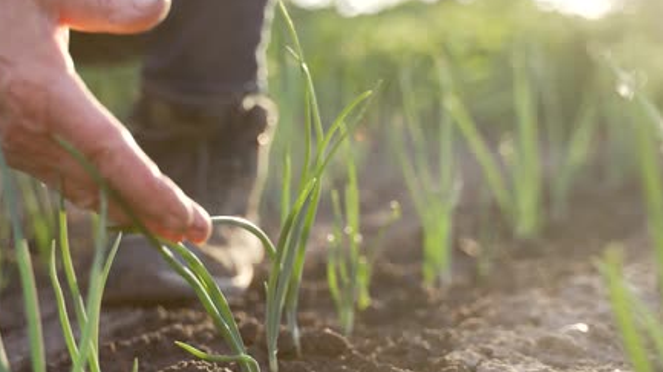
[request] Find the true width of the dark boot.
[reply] around 117 mm
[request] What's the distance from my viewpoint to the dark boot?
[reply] around 1117 mm
